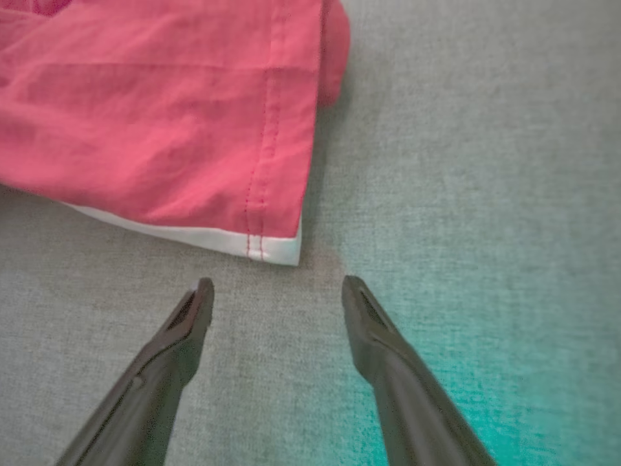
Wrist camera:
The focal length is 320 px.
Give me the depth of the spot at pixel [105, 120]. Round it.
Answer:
approx. 0.12m
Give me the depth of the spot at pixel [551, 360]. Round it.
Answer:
approx. 0.09m
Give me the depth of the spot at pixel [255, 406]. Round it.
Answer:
approx. 0.10m
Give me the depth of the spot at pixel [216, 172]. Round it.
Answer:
approx. 0.11m
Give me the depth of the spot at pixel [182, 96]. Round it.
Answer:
approx. 0.12m
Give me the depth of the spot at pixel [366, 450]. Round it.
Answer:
approx. 0.09m
